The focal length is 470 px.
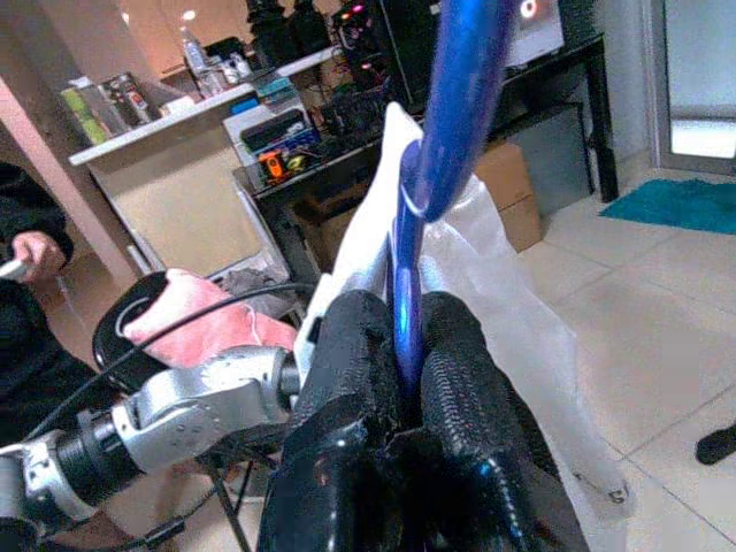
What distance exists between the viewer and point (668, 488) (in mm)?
921

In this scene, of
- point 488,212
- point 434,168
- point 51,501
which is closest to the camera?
point 434,168

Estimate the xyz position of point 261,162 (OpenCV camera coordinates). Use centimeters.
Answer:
(-31.7, -31.2, 135.6)

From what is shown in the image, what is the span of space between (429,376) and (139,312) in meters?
1.092

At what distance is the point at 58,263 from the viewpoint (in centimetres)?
88.1

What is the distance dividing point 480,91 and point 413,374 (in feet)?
0.135

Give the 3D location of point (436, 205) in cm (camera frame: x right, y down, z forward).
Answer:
(0.9, -0.9, 6.2)

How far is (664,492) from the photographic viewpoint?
0.918m

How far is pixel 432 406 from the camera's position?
63 millimetres

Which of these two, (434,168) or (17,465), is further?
(17,465)

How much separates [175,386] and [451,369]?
33.1 centimetres

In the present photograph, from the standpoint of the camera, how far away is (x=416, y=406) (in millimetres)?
70

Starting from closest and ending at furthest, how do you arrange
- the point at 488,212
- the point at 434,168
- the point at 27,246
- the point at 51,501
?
the point at 434,168 < the point at 488,212 < the point at 51,501 < the point at 27,246

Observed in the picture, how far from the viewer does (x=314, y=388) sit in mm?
66

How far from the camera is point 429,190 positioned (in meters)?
0.061

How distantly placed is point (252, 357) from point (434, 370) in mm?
323

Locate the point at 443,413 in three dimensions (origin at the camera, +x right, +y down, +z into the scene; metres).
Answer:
(0.010, 0.019, 0.062)

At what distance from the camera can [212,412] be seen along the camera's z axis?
1.140ft

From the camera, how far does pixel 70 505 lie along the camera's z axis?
315 millimetres

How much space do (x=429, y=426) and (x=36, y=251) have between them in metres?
1.006

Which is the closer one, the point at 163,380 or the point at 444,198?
the point at 444,198

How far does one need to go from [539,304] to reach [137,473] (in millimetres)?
313

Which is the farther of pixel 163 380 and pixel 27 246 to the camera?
pixel 27 246
